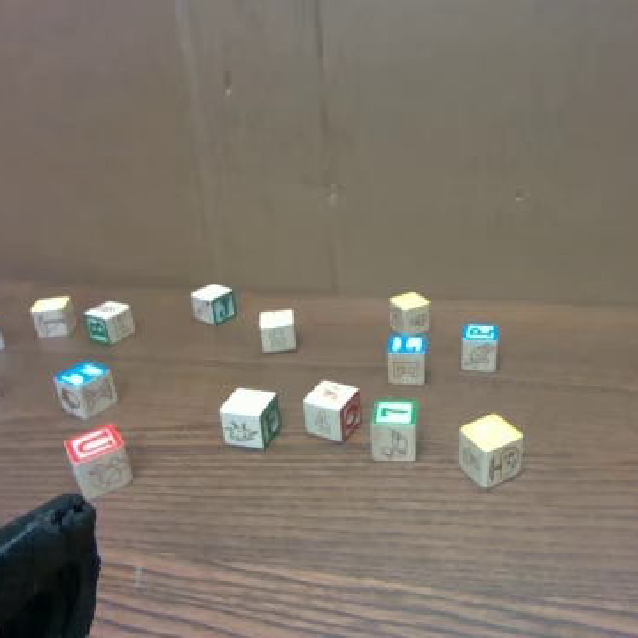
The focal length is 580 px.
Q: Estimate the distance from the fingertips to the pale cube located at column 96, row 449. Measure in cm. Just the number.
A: 33
